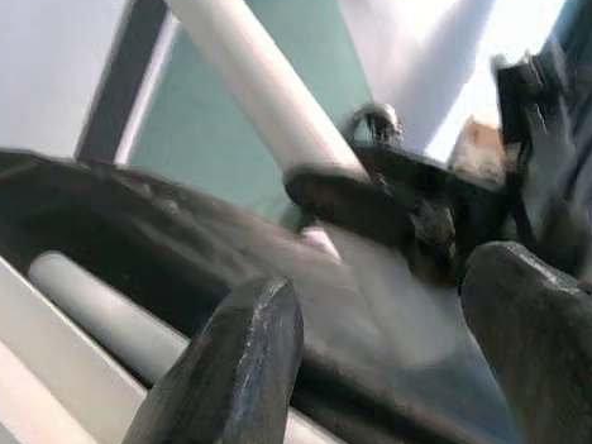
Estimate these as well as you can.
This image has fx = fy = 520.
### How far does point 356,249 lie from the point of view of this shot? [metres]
Its depth is about 0.227 metres.

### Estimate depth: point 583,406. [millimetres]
About 60 millimetres from the camera.

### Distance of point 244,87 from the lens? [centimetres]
Approximately 25.2 centimetres.

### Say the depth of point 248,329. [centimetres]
7.3 centimetres.

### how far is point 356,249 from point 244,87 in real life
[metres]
I'd say 0.096 metres.

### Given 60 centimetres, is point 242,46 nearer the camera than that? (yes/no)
yes

